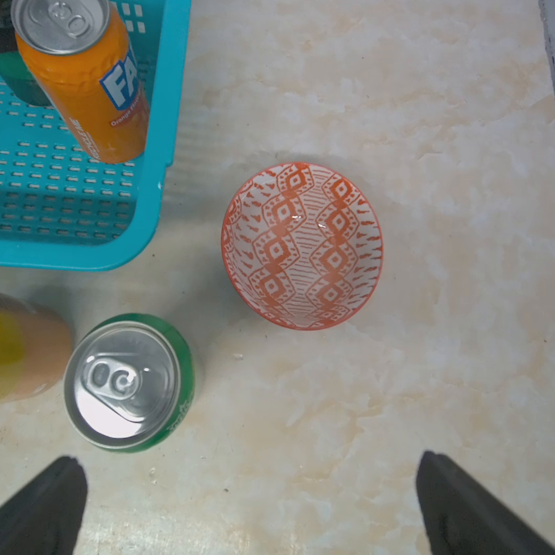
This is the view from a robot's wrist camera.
Q: If I add a logo on one half, which half makes it overlap the orange can @ (x=73, y=42), right or left?
A: Left.
Q: If one arm comes in from the left edge of the photo and another from the right, which arm is nearer to the green can @ (x=129, y=373), left or right?
A: Left.
Q: Of the two sideways gaps around the orange can @ (x=73, y=42), is the gap to the left border the smaller one?
A: Yes.
Q: If each object's y is its pixel distance from the top edge of the image, which is nearer zero, the orange can @ (x=73, y=42) or the green can @ (x=129, y=373)?
A: The orange can.
